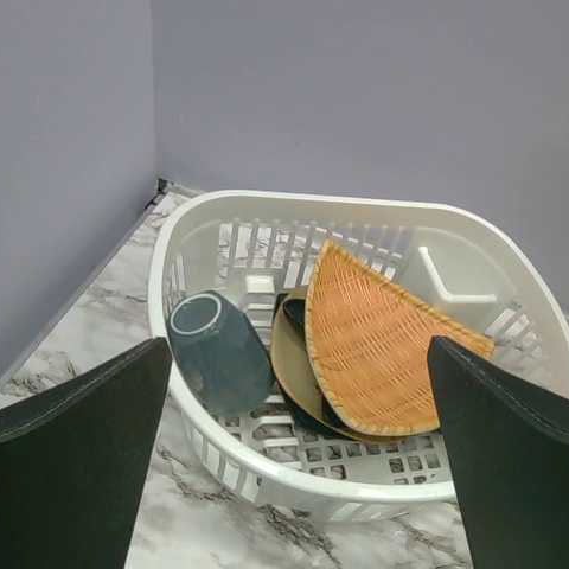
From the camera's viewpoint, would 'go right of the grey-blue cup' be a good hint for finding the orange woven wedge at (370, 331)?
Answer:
yes
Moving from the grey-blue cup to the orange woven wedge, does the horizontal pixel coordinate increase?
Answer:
yes
